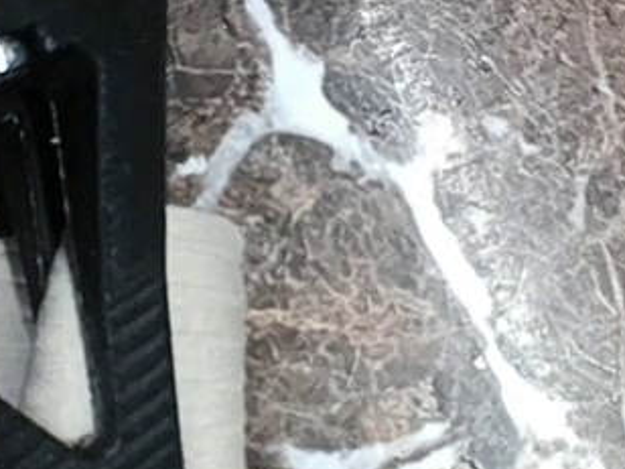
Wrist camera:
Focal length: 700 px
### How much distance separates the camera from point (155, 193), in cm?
8.2 cm.

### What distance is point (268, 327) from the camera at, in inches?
4.8 in.

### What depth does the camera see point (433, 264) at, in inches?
4.9 in.

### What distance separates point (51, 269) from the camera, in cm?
9.4 cm.

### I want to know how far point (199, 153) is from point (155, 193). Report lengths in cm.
4.4 cm.

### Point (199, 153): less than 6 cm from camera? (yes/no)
No.

